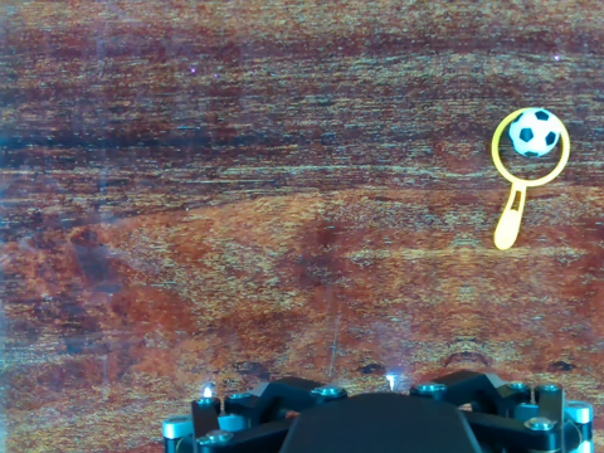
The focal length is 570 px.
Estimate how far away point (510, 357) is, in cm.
43.9
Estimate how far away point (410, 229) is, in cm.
43.6
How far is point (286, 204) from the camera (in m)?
0.434
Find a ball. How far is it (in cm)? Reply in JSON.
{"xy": [535, 127], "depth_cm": 40.2}
